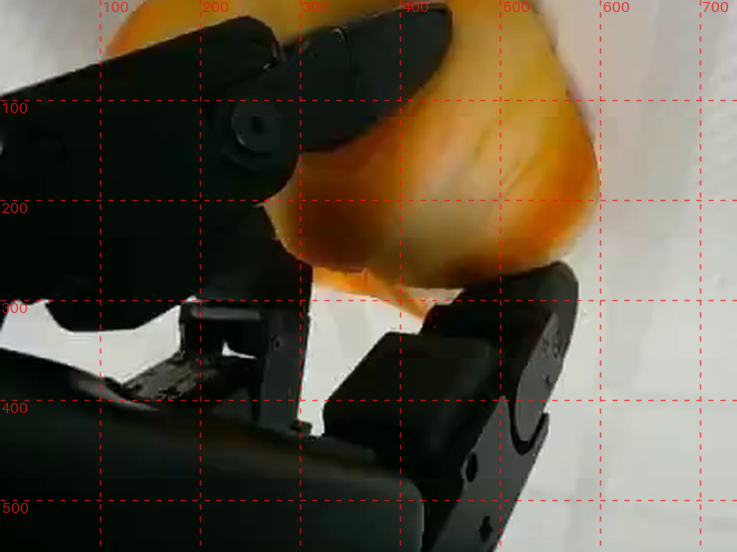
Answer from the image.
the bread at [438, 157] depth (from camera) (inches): 4.9
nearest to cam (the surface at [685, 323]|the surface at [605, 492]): surface at [685, 323]
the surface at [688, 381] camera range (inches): 8.6
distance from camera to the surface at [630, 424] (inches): 9.7
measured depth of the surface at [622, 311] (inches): 7.9
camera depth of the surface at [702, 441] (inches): 9.6
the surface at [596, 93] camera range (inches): 6.0
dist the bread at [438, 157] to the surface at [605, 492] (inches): 8.5
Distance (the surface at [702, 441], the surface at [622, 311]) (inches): 3.0
